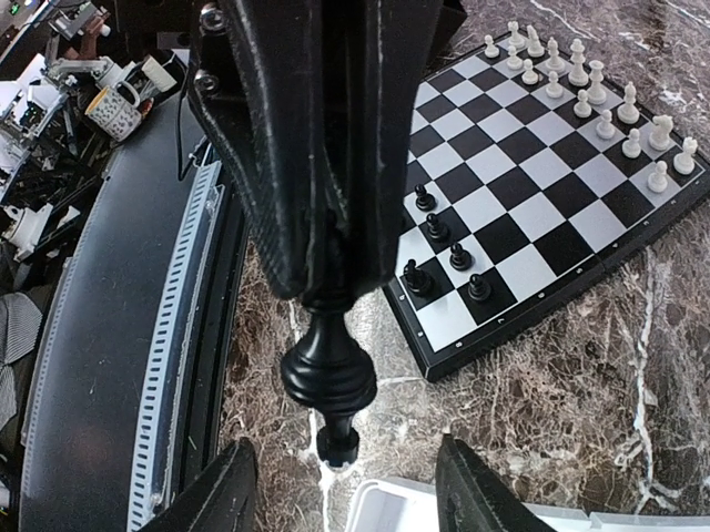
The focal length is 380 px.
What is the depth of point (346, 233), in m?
0.063
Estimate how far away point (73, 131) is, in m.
2.857
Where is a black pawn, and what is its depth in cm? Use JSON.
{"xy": [425, 200], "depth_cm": 29.2}
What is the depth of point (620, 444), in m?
0.172
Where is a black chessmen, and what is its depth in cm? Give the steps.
Position in the image: (462, 261)
Edges: (450, 249), (469, 268)
Size in the image = √((469 − 450)² + (268 − 249)²) = 27 px
True size ≈ 1.9 cm
Distance = focal length × true size ÷ size in the image = 380 × 1.9 ÷ 27 = 26.7 cm
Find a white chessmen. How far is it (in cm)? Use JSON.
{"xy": [627, 113], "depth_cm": 23.5}
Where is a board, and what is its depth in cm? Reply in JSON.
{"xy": [546, 202], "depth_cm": 24.8}
